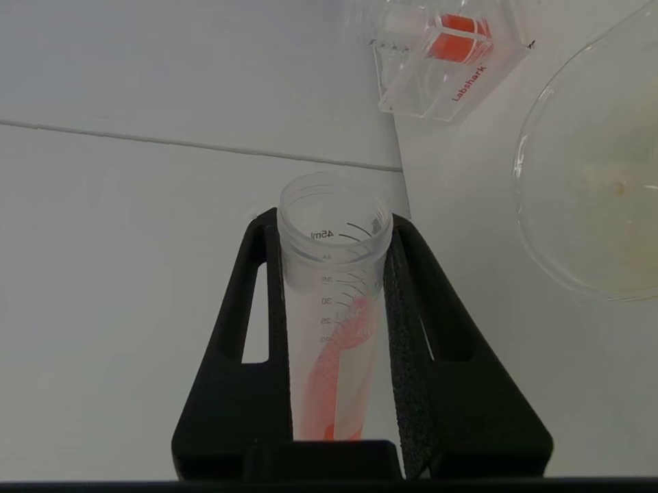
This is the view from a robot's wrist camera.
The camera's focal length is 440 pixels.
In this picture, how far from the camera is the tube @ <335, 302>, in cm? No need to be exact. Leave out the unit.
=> 12
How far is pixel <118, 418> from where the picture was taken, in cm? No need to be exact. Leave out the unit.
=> 30
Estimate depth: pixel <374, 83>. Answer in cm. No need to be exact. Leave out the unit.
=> 52
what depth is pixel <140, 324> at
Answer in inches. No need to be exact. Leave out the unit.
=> 13
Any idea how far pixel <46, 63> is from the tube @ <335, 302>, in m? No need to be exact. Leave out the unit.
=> 0.41
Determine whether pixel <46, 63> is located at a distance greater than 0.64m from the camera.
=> No
